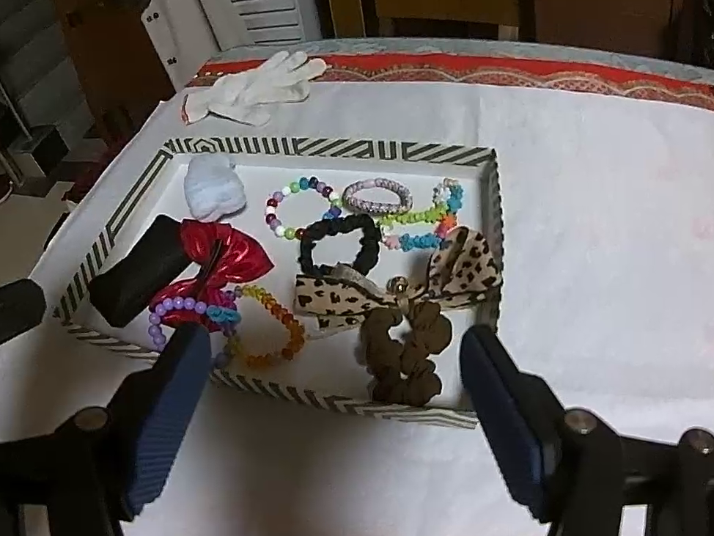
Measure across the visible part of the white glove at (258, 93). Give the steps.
Real span: about 18.6 cm
Opposite edges: (193, 122), (326, 64)
Span in the image = sqrt((326 - 193)^2 + (122 - 64)^2) = 145 px
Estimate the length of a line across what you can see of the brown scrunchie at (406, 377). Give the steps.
Real span: about 4.8 cm
Opposite edges: (366, 361), (441, 351)
Span in the image = sqrt((441 - 366)^2 + (361 - 351)^2) = 76 px
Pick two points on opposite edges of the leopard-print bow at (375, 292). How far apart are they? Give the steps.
Real span: about 12.7 cm
Opposite edges: (306, 313), (494, 257)
Span in the image = sqrt((494 - 306)^2 + (313 - 257)^2) = 196 px
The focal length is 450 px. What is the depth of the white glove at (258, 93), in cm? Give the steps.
Distance = focal length * real span / span in the image = 450 * 18.6 / 145 = 57.7 cm
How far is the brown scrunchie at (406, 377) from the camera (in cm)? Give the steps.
Distance = focal length * real span / span in the image = 450 * 4.8 / 76 = 28.4 cm
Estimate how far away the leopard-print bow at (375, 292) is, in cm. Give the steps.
Distance = focal length * real span / span in the image = 450 * 12.7 / 196 = 29.2 cm
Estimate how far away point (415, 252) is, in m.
0.346
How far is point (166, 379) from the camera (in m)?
0.093
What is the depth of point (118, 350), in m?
0.307
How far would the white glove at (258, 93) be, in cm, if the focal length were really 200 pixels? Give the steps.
Distance = focal length * real span / span in the image = 200 * 18.6 / 145 = 25.7 cm
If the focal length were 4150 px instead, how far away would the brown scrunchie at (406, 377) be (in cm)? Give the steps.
Distance = focal length * real span / span in the image = 4150 * 4.8 / 76 = 262.1 cm
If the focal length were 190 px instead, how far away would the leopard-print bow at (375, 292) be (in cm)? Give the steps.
Distance = focal length * real span / span in the image = 190 * 12.7 / 196 = 12.3 cm
